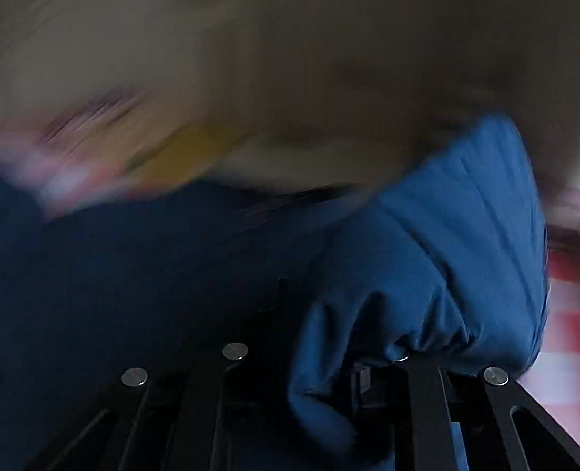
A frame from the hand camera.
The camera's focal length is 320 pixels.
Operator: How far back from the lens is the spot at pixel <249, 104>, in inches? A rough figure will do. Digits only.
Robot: 42
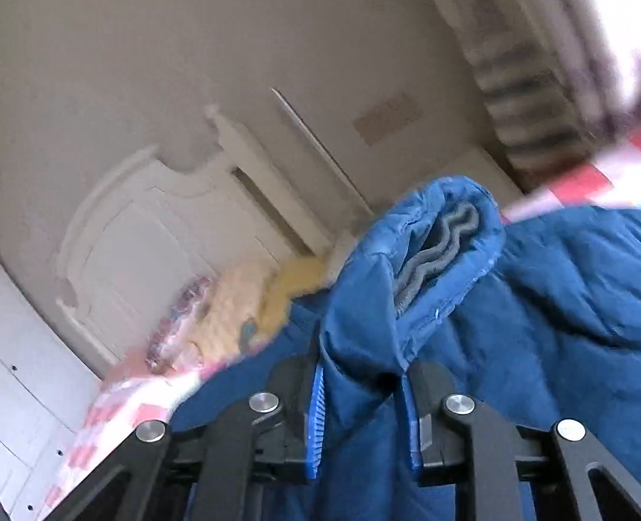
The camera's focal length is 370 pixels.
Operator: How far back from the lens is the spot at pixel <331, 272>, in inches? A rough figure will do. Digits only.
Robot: 40
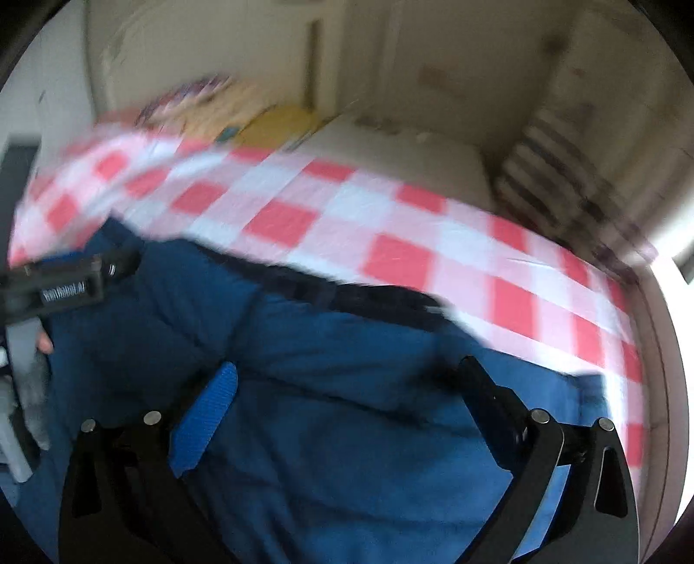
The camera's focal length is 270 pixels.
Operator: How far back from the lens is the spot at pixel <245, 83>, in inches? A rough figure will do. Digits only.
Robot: 30
